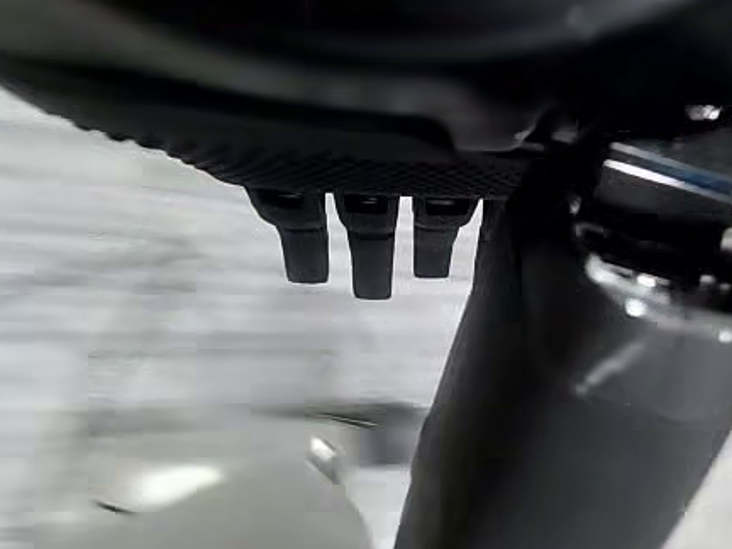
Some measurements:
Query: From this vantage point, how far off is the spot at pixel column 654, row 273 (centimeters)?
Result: Approximately 5.9 cm.
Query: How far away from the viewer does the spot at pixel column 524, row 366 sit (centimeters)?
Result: Approximately 6.4 cm.
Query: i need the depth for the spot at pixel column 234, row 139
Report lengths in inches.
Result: Approximately 2.8 in.
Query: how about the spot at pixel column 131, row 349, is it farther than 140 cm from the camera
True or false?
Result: False.
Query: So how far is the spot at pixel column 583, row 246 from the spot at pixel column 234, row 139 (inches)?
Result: Approximately 1.8 in.
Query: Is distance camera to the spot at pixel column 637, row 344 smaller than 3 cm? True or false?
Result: False.
